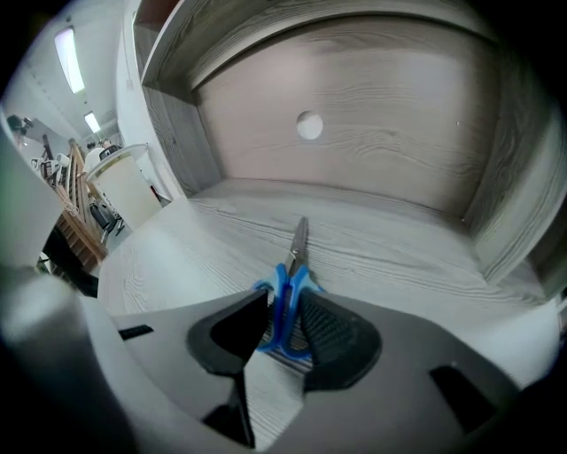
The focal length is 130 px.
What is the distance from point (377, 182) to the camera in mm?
167

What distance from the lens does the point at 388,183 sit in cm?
15.8

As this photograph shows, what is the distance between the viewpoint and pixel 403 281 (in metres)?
0.083

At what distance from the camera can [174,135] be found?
0.227 metres

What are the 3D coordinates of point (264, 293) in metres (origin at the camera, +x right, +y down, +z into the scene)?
(-0.015, 0.052, 0.096)

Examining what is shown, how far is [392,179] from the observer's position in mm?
151

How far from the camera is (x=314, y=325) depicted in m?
0.081

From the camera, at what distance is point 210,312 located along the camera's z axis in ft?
0.197

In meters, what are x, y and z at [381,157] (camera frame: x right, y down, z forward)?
(0.132, -0.094, 0.146)

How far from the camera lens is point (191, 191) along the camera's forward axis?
12.66 inches

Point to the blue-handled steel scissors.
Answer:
(299, 244)
